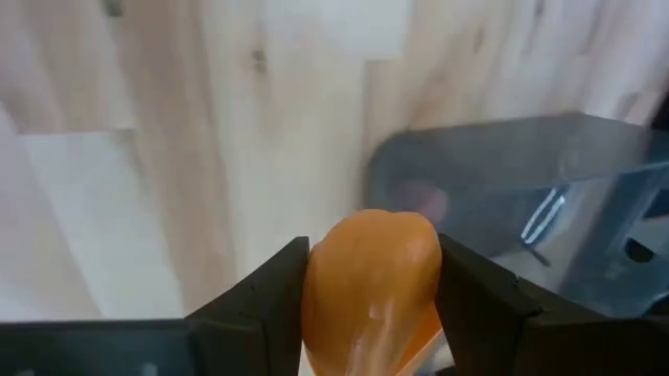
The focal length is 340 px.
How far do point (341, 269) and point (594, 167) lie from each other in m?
0.147

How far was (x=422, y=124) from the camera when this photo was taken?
20.2 centimetres

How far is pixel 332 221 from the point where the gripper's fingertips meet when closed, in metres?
0.109

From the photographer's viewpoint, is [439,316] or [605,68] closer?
[439,316]

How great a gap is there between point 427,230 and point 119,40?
14.0 centimetres

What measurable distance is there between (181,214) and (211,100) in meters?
0.065

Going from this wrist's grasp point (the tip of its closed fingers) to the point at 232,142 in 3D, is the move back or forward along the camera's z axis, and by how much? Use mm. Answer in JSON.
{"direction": "forward", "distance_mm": 62}

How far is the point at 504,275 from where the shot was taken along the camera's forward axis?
0.075 metres

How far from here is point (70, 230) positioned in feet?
0.550

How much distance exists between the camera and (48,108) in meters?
0.139

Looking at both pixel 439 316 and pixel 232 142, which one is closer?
pixel 439 316

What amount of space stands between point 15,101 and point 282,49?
111mm

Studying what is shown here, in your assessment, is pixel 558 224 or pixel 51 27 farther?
pixel 558 224

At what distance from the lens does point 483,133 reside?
204 mm

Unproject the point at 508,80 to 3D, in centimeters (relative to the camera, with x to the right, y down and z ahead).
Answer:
(10.5, -6.7, 20.6)

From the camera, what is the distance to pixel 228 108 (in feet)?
0.533

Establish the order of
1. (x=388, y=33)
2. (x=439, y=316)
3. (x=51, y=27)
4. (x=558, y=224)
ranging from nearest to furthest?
(x=439, y=316)
(x=51, y=27)
(x=388, y=33)
(x=558, y=224)

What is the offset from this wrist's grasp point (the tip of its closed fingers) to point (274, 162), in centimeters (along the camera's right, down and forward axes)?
(-4.4, -3.4, 7.5)

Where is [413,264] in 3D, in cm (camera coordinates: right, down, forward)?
(1.9, 1.9, 8.5)

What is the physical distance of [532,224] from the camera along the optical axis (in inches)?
11.23

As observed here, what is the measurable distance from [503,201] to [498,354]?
217 mm

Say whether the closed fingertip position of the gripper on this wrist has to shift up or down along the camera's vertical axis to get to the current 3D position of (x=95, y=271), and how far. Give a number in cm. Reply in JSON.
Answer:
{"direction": "down", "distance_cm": 2.5}

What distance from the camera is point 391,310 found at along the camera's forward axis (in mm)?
83

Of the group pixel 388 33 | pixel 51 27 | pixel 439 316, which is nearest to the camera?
pixel 439 316

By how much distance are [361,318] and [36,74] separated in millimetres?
155

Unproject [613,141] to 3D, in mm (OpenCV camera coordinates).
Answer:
(158, -28, 191)

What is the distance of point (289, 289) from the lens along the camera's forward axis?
75 mm
